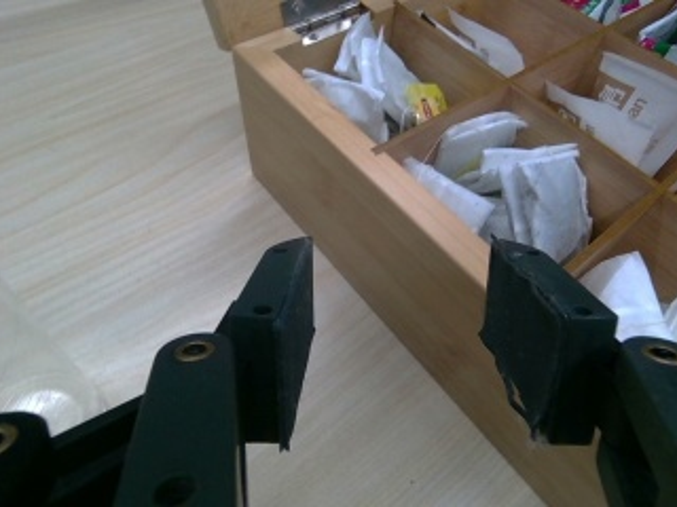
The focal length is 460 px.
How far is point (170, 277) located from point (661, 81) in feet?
0.762

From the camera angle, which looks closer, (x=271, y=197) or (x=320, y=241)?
(x=320, y=241)

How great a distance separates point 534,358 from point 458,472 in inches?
4.36

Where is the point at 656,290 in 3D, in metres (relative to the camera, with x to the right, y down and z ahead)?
(0.121, 0.014, 0.167)

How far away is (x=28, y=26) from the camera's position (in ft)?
1.055

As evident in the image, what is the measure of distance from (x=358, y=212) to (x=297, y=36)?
83 mm

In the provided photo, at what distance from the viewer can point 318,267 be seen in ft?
0.715

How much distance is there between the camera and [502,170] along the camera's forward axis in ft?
0.456

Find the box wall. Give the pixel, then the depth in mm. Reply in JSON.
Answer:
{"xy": [379, 227], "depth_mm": 161}

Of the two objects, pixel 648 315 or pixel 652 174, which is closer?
pixel 648 315

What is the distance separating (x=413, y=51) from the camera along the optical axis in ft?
0.700

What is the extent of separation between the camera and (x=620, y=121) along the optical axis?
0.603 ft

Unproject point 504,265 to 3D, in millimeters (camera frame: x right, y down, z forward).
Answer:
(34, 2, 91)

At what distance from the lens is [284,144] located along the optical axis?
0.194 metres

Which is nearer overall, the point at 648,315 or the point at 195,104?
the point at 648,315

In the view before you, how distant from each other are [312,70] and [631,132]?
0.134 metres

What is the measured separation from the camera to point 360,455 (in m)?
0.173

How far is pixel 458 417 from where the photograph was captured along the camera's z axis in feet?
0.593
